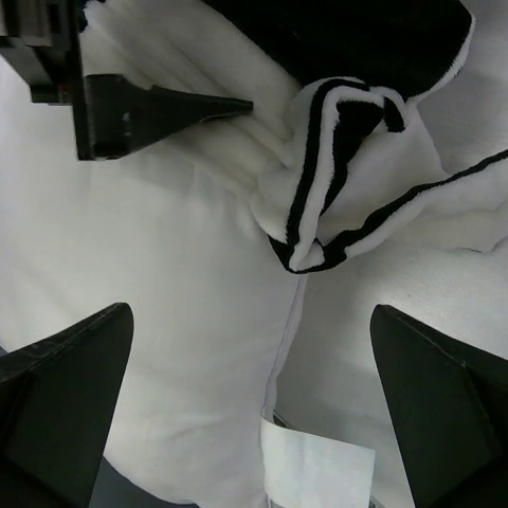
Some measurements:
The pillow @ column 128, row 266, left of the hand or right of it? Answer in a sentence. For alignment with the pillow @ column 128, row 266, the direction of travel is left.
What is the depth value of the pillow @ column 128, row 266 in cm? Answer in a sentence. In camera coordinates, the pillow @ column 128, row 266 has a depth of 23.3cm.
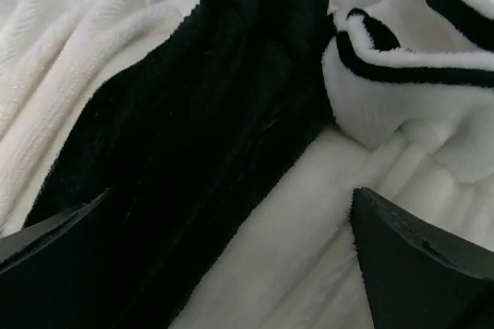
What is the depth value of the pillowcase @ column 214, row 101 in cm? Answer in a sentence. In camera coordinates, the pillowcase @ column 214, row 101 has a depth of 14.2cm.
